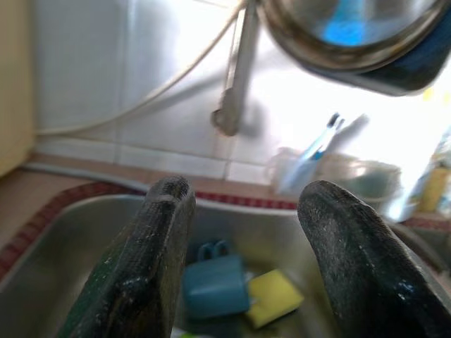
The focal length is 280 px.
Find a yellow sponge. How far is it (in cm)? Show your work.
Pixel: (275, 296)
Edges: (260, 276), (279, 316)
Apparent size = √((279 - 260)² + (316 - 276)²) = 44 px
True size ≈ 6.8 cm
Depth = focal length × true size / apparent size = 280 × 6.8 / 44 = 43.3 cm
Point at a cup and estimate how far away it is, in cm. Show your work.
Pixel: (215, 285)
Edges: (207, 243), (219, 315)
Apparent size = √((219 - 207)² + (315 - 243)²) = 73 px
True size ≈ 10.6 cm
Depth = focal length × true size / apparent size = 280 × 10.6 / 73 = 40.7 cm
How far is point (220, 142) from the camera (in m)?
0.495
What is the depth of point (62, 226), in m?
0.338
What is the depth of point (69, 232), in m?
0.352
